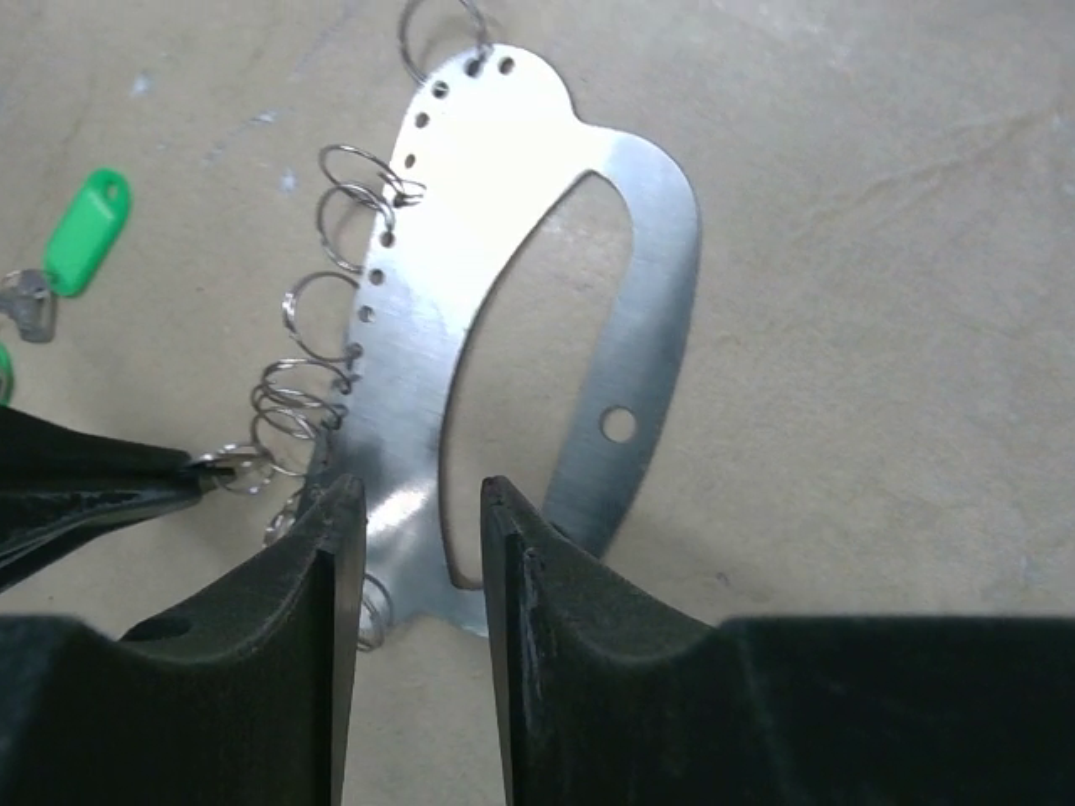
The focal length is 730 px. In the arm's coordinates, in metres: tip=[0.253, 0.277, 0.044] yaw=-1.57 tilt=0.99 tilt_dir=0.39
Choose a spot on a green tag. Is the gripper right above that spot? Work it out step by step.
Green tag: at (88, 230)
Spot straight below the gripper: (493, 474)
Offset right in the picture ≈ -0.144 m
Offset up in the picture ≈ 0.075 m
Picture right, in the arm's axes = (cos(yaw), sin(yaw)) = (cos(-1.57), sin(-1.57)) = (0.001, -1.000)
Picture up, in the arm's axes = (-sin(yaw), cos(yaw)) = (1.000, 0.001)
Move = offset right × picture right + offset up × picture up = -0.144 × (0.001, -1.000) + 0.075 × (1.000, 0.001) = (0.075, 0.144) m
New position = tip + move = (0.253, 0.277) + (0.075, 0.144) = (0.328, 0.421) m
Length of the move = √(0.075² + 0.144²) = 0.162 m
Lined up (within 0.02 m)? 0.162 ≥ 0.02, so no
